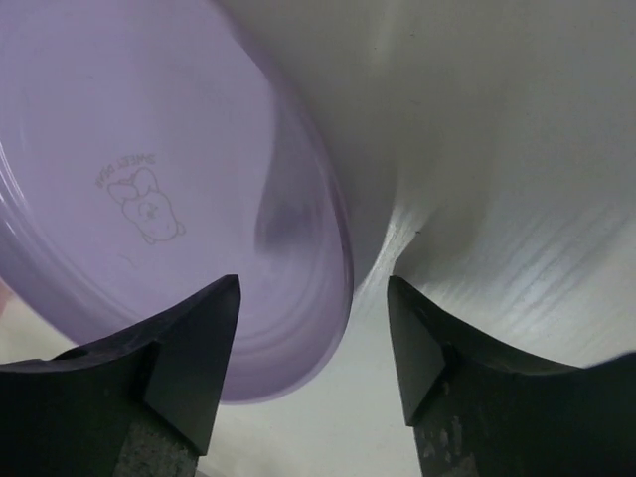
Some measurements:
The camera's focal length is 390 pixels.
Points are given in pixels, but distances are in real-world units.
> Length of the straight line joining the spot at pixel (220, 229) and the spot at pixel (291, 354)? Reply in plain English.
The spot at pixel (291, 354) lies at a distance from the spot at pixel (220, 229) of about 6.7 cm.
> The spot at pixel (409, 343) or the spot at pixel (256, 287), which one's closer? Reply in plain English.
For the spot at pixel (256, 287) versus the spot at pixel (409, 343), closer to the camera is the spot at pixel (409, 343).
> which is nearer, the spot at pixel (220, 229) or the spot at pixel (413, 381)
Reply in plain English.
Weighing the spot at pixel (220, 229) against the spot at pixel (413, 381) for camera distance, the nearer is the spot at pixel (413, 381).
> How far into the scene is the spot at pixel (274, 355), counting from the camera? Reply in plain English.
The distance between the camera and the spot at pixel (274, 355) comes out to 18.9 cm.
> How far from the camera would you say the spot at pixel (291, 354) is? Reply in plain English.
The range from the camera to the spot at pixel (291, 354) is 18.2 cm.
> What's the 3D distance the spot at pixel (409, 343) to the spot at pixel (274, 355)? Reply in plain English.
From the spot at pixel (409, 343) to the spot at pixel (274, 355) it is 10.0 cm.
